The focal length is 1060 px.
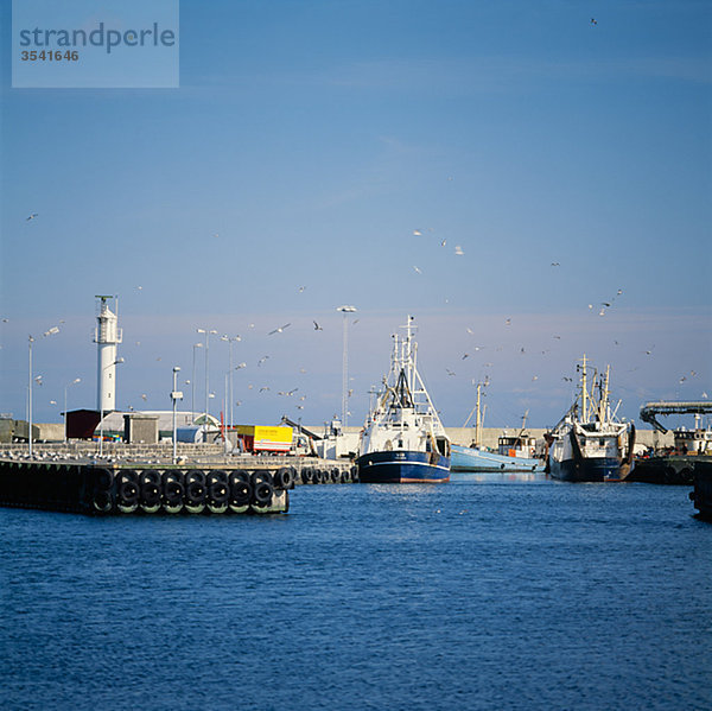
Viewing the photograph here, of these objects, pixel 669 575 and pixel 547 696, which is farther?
pixel 669 575

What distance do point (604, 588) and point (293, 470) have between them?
2983 centimetres

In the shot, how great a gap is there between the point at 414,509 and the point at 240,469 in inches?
710

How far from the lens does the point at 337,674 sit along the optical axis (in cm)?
2756

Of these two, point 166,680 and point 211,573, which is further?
point 211,573

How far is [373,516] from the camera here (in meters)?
71.9

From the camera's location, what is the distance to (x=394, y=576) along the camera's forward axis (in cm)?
4391

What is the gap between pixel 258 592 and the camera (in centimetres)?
3900

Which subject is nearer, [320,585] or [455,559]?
[320,585]

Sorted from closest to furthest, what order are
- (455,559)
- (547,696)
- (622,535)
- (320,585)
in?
(547,696) → (320,585) → (455,559) → (622,535)

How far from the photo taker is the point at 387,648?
30.5m

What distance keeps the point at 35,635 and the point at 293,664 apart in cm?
837

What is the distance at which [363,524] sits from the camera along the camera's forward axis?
66312 mm

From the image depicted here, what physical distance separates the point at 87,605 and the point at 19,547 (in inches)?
621

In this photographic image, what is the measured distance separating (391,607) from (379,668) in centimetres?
855

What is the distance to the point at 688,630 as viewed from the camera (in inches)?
1320

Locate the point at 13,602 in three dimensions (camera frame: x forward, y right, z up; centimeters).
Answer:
(3644, -1180, -851)

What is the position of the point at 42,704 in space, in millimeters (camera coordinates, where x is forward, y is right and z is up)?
(24594, -7304, -8119)

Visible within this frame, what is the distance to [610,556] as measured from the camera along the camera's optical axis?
51.6 meters

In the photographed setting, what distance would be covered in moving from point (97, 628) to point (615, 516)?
50132mm

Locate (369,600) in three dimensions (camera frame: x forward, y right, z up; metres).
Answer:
(38.03, 0.49, -8.80)

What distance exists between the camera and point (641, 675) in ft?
91.2

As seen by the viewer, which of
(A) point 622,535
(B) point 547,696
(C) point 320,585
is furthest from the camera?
(A) point 622,535
